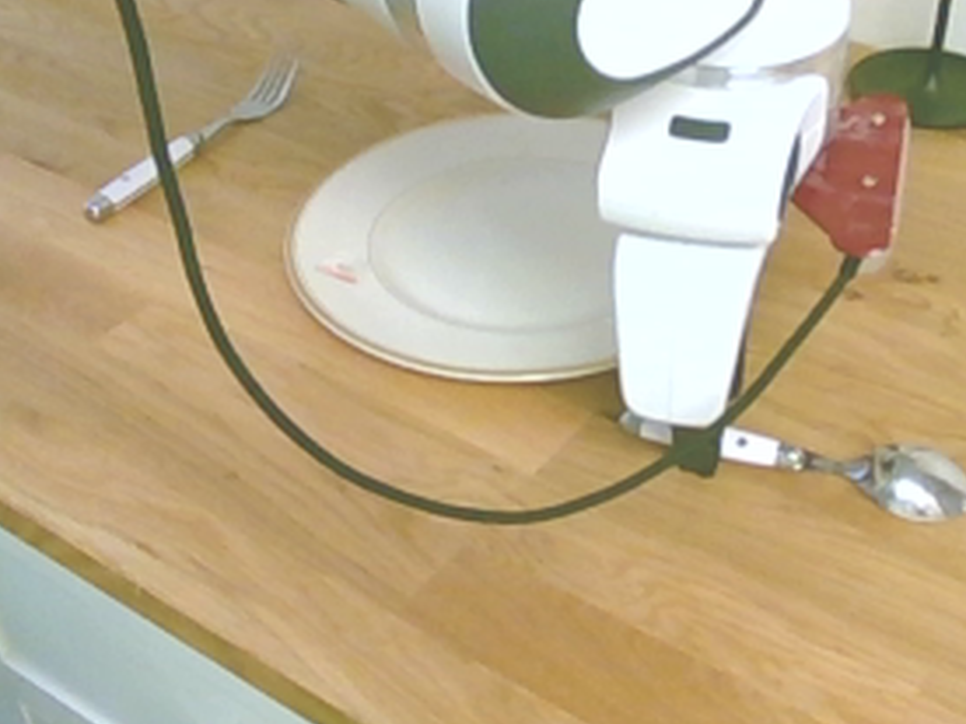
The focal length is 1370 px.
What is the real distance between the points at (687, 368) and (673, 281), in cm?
3.4
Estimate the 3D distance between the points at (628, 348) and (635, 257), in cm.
3.4
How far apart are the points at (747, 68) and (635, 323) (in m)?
0.10
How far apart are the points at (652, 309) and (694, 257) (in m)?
0.02
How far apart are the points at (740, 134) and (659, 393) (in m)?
0.10
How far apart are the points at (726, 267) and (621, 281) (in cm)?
3.7
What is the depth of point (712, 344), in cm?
48.1
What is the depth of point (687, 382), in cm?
49.2
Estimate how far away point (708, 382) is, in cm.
49.0
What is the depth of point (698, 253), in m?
0.48
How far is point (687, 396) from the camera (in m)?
0.50
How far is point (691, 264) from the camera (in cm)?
47.5
